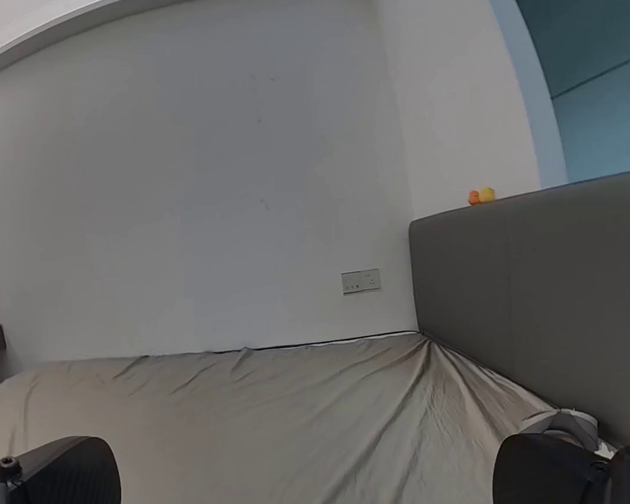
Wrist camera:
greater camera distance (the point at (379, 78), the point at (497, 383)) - the point at (379, 78)
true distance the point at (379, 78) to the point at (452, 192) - 2.5 feet
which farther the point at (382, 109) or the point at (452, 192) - the point at (382, 109)
